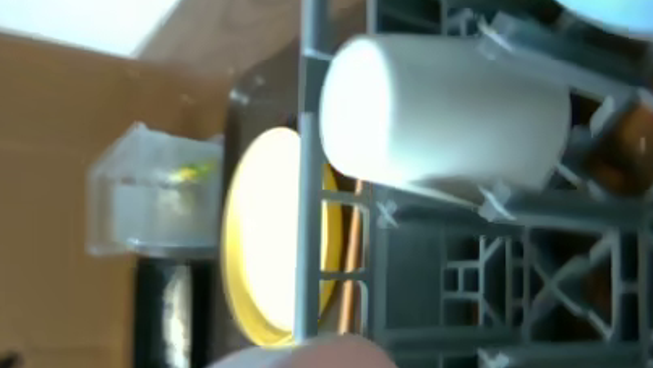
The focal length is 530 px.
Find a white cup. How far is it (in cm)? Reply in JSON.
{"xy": [441, 125], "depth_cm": 20.9}
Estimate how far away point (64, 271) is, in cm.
106.2
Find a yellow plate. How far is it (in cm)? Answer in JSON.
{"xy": [261, 209], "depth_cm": 50.1}
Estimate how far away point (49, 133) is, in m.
1.044
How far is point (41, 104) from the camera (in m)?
1.035
